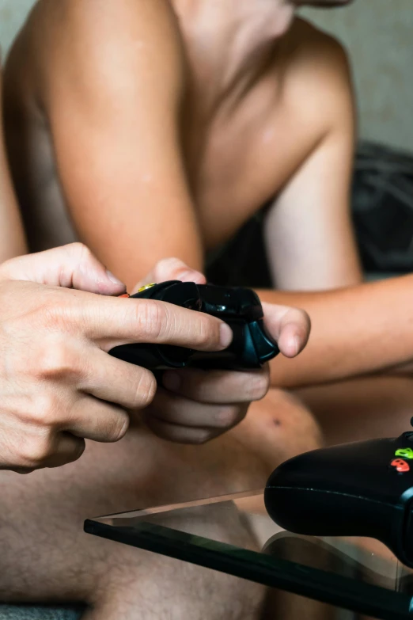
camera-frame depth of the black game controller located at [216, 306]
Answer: 63.7 cm
